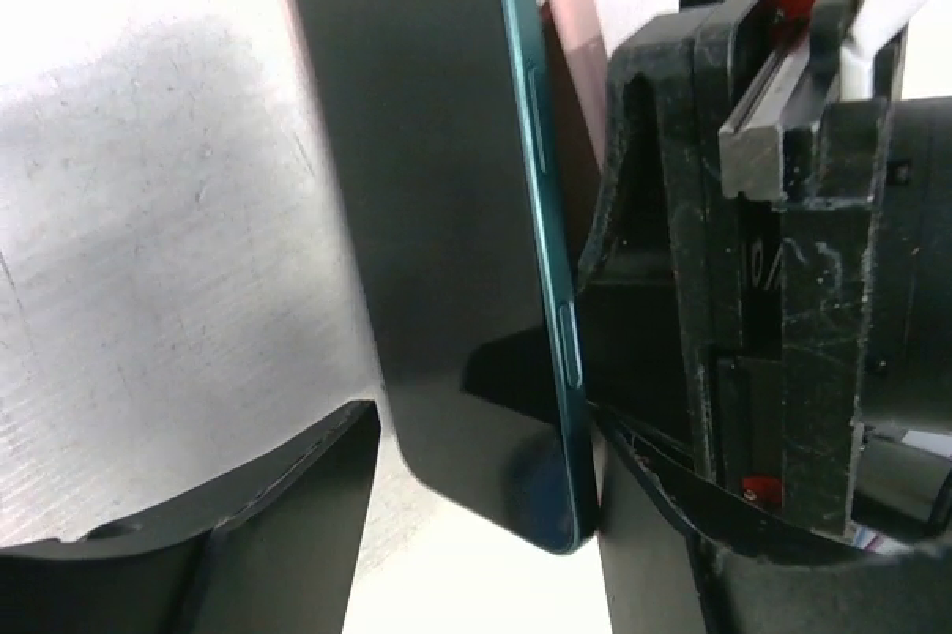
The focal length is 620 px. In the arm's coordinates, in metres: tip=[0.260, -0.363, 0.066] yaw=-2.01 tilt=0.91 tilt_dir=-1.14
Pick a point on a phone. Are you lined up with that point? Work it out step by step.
Phone: at (426, 49)
Spot straight below the gripper: (480, 419)
Offset right in the picture: about -0.015 m
Offset up in the picture: about 0.080 m
Picture right, in the arm's axes = (cos(yaw), sin(yaw)) = (cos(-2.01), sin(-2.01)) = (-0.425, -0.905)
Picture up, in the arm's axes = (-sin(yaw), cos(yaw)) = (0.905, -0.425)
Move = offset right * picture right + offset up * picture up = -0.015 * (-0.425, -0.905) + 0.080 * (0.905, -0.425) = (0.079, -0.020) m
Target = tip + move = (0.260, -0.363) + (0.079, -0.020) = (0.339, -0.383) m
Distance to move = sqrt(0.079^2 + (-0.020)^2) = 0.081 m
Lined up (within 0.02 m)? 0.081 >= 0.02, so no
